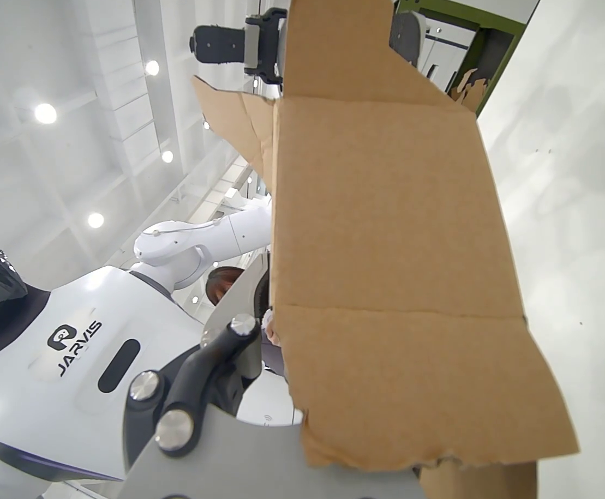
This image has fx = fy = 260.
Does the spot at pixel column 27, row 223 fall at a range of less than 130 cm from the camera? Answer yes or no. No
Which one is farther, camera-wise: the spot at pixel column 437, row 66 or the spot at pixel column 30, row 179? spot at pixel column 30, row 179
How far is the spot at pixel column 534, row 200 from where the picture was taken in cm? 31
